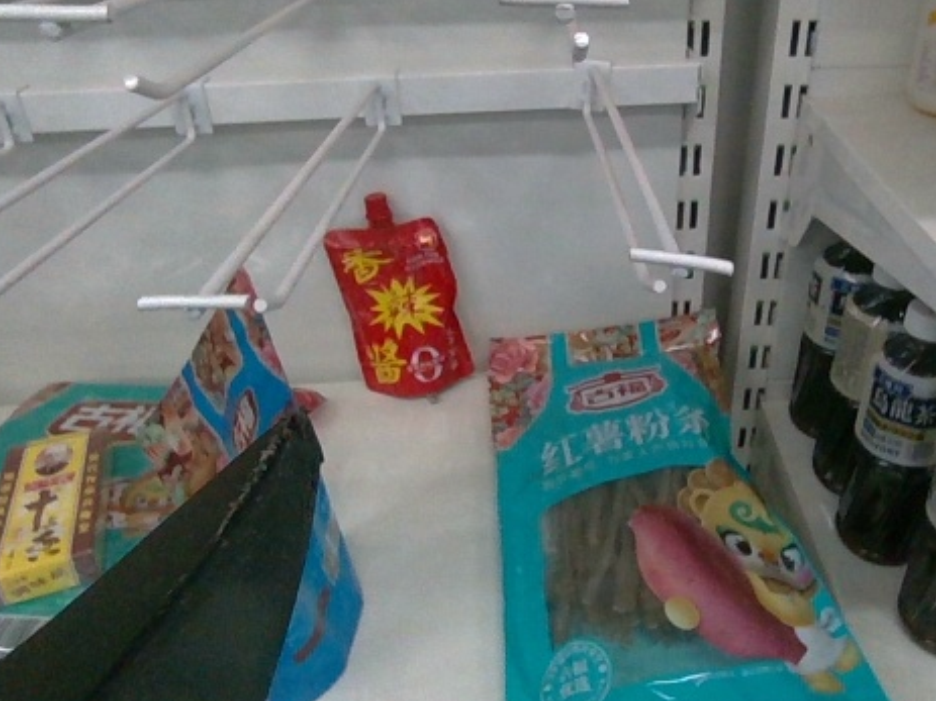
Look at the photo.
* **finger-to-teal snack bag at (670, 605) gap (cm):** 40.0
